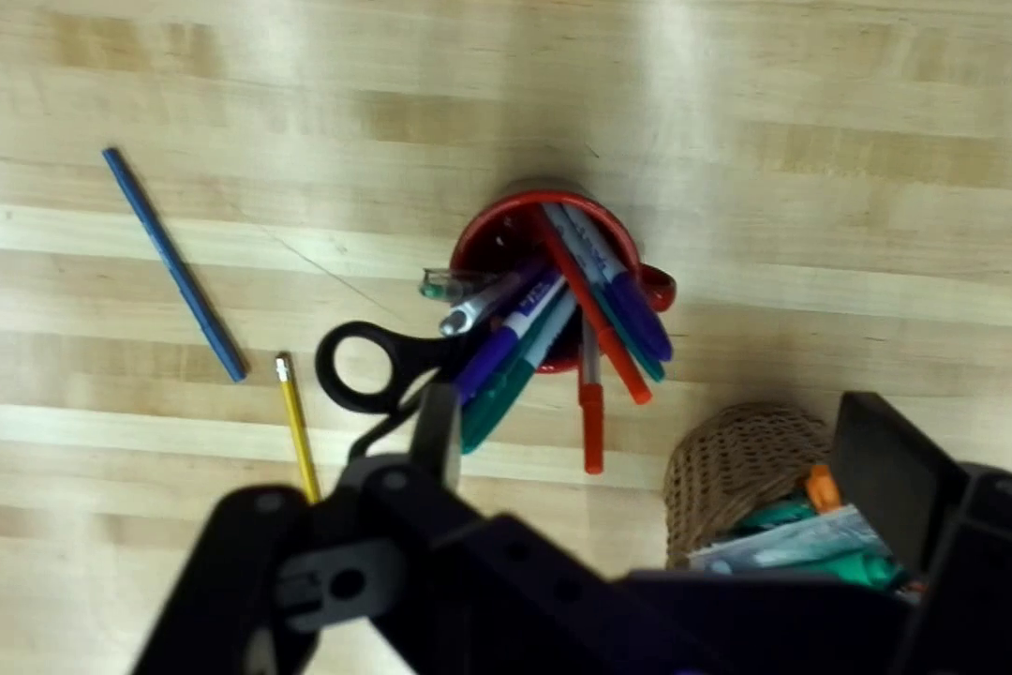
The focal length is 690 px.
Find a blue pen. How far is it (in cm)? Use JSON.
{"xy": [209, 322], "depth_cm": 41.2}
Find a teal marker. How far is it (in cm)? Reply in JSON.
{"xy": [488, 409], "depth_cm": 30.4}
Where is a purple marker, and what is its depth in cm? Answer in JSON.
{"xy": [550, 282], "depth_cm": 34.3}
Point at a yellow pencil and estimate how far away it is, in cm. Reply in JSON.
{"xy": [284, 357], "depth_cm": 42.4}
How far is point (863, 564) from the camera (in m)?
0.324
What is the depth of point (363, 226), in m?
0.397
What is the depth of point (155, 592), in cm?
49.3
